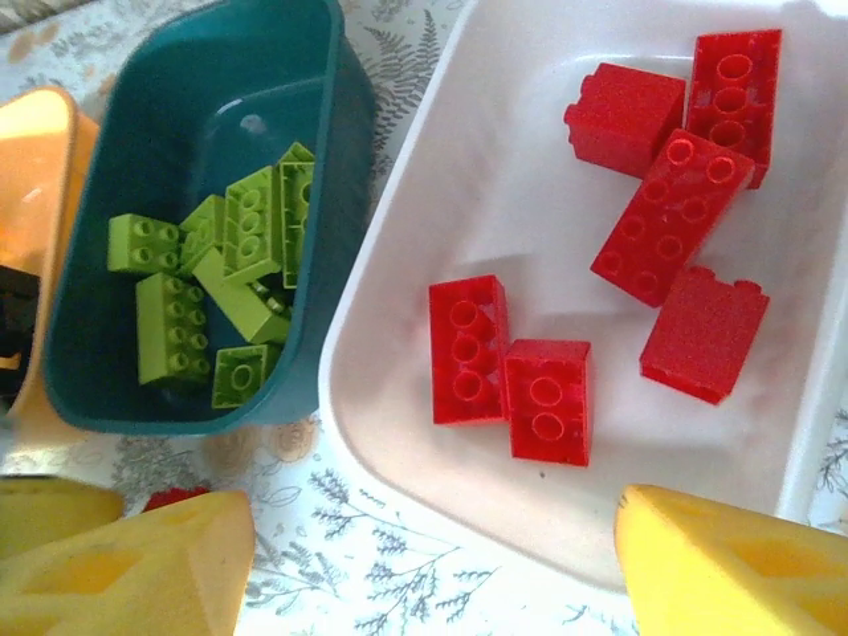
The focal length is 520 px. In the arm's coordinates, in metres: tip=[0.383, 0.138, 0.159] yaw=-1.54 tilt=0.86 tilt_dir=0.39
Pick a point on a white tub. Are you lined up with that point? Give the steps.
White tub: pixel (384, 278)
Where the gripper would land if it went straight down: (560, 506)
Offset right in the picture ≈ -0.055 m
Offset up in the picture ≈ 0.093 m
Picture right, in the arm's axes = (cos(yaw), sin(yaw)) = (cos(-1.54), sin(-1.54)) = (0.031, -1.000)
Picture up, in the arm's axes = (-sin(yaw), cos(yaw)) = (1.000, 0.031)
Move = offset right · picture right + offset up · picture up = -0.055 · (0.031, -1.000) + 0.093 · (1.000, 0.031) = (0.091, 0.058) m
New position = tip + move = (0.383, 0.138) + (0.091, 0.058) = (0.474, 0.196) m
Length of the move = √(0.091² + 0.058²) = 0.108 m
Lined up (within 0.02 m)? 0.108 ≥ 0.02, so no
